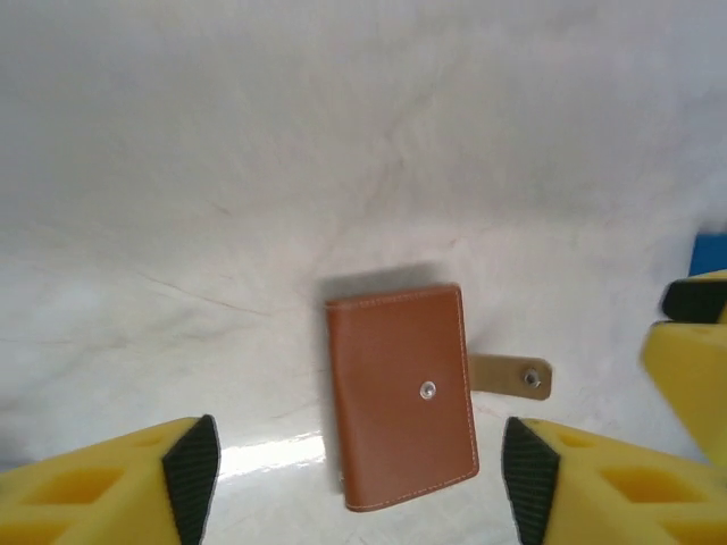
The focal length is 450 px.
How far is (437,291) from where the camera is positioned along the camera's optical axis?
0.753 feet

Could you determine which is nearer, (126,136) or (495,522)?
(126,136)

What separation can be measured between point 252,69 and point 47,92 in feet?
0.275

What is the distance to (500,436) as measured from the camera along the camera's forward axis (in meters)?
0.278

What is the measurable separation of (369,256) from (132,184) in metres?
0.116

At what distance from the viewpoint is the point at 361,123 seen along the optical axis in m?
0.232

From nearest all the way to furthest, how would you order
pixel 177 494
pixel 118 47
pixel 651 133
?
1. pixel 177 494
2. pixel 118 47
3. pixel 651 133

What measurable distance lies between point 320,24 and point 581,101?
19.1 centimetres

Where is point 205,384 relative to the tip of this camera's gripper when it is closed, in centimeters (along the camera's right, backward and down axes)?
(-6.9, -10.7, 1.5)

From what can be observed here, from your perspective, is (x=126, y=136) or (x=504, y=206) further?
(x=504, y=206)

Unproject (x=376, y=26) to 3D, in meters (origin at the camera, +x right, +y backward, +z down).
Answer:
(0.010, -0.234, -0.131)

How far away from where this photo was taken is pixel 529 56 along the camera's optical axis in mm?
283

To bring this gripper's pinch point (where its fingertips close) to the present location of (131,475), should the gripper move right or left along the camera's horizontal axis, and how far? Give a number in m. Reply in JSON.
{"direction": "left", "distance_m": 0.034}

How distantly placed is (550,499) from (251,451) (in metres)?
0.164

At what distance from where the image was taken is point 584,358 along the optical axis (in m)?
0.310

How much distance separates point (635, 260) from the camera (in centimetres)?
33.3

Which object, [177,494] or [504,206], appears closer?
[177,494]

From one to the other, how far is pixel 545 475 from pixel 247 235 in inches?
6.42

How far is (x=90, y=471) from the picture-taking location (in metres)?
0.068

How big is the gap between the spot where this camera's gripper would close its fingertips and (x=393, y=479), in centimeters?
14.5

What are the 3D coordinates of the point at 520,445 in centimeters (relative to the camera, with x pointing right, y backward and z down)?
(3.3, -9.0, 3.5)

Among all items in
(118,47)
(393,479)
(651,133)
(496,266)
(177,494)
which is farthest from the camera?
(651,133)

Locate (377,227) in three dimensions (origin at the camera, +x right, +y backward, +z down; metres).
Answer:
(0.011, -0.237, -0.025)

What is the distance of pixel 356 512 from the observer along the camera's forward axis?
0.771 feet

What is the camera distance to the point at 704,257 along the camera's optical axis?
35.8 centimetres

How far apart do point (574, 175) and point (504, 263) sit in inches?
3.43

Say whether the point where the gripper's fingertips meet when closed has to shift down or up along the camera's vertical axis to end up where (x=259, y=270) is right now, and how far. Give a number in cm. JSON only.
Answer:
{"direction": "up", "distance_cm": 3.7}
